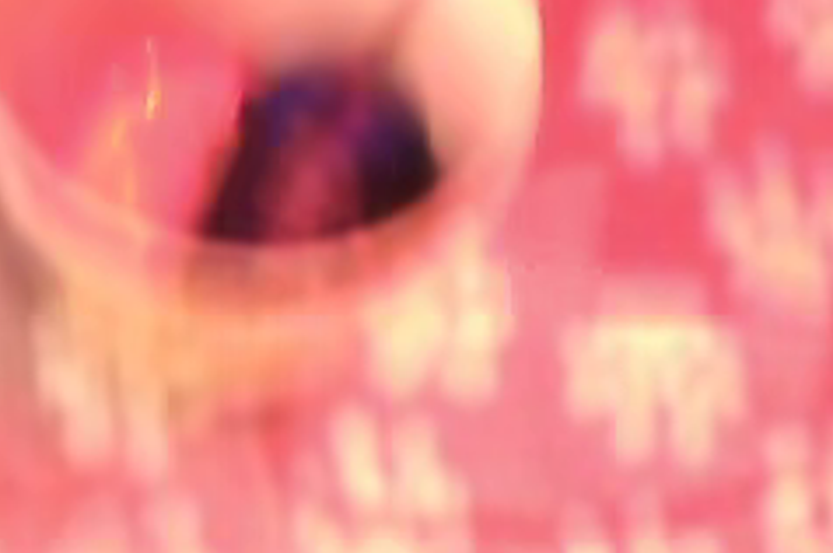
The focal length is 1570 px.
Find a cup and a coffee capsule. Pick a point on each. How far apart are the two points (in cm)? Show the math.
Cup: pixel (239, 106), depth ≈ 28.4 cm
Coffee capsule: pixel (313, 152), depth ≈ 26.7 cm
Difference across the image ≈ 1.7 cm
Depth difference = 28.4 − 26.7 = 1.7 cm
Straight-line distance = √(difference across the image² + depth difference²) = √(1.7² + 1.7²) = 2.4 cm
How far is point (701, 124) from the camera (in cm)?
31.8
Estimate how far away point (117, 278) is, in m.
0.21
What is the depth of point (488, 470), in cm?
28.8
